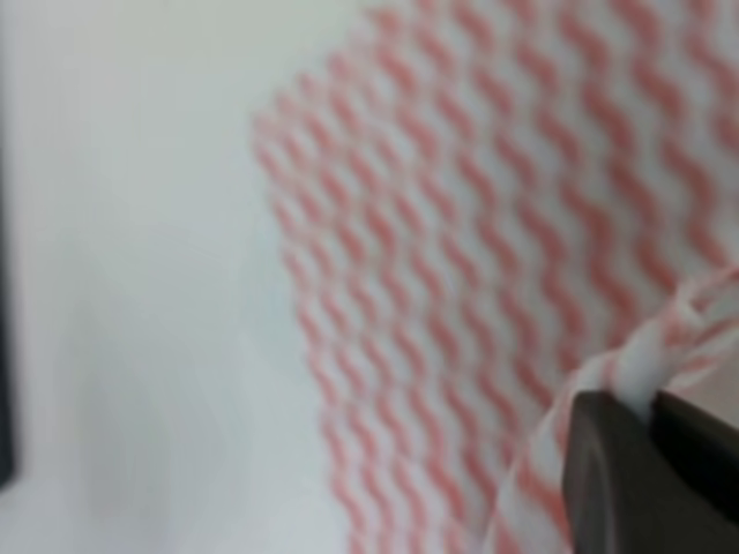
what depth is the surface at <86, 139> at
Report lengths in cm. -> About 37.3cm.
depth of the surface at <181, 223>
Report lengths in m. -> About 0.318m.
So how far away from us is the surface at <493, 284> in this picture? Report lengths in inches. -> About 8.4in.
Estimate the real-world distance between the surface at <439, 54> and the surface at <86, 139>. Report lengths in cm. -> About 22.4cm.
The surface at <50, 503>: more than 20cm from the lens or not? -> Yes.
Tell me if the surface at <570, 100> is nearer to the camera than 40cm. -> Yes.
